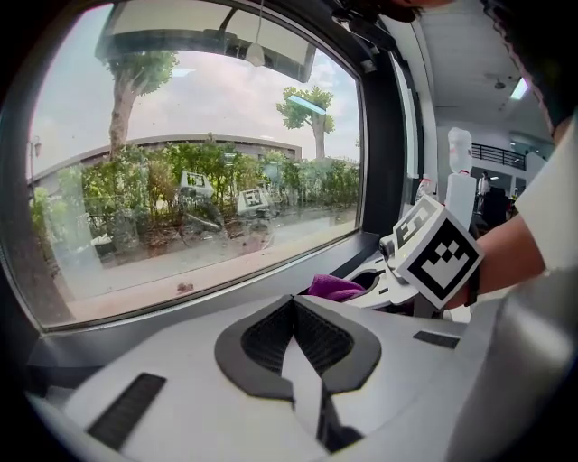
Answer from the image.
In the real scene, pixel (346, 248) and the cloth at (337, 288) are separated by 7 inches, point to point.
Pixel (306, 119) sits 9 inches from the camera.
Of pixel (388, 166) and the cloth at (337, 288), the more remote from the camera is pixel (388, 166).
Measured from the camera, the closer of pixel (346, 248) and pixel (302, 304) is pixel (302, 304).
